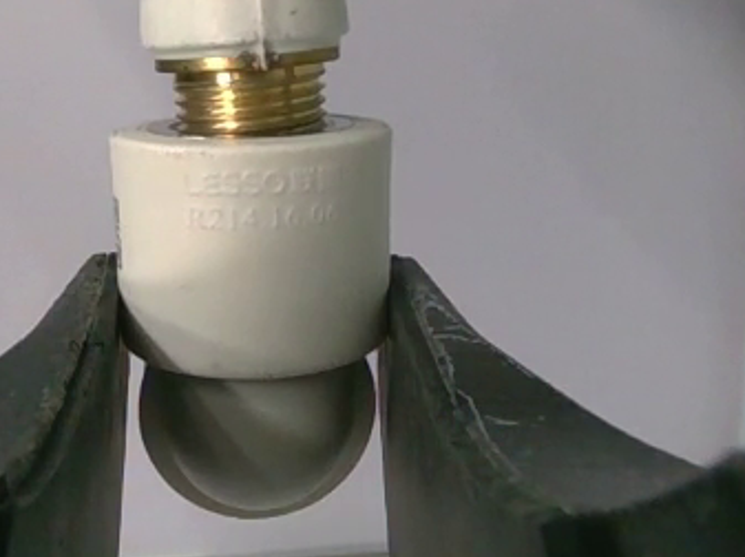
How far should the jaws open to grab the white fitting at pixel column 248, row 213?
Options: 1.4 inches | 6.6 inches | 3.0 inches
1.4 inches

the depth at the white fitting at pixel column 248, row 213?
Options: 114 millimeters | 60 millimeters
114 millimeters

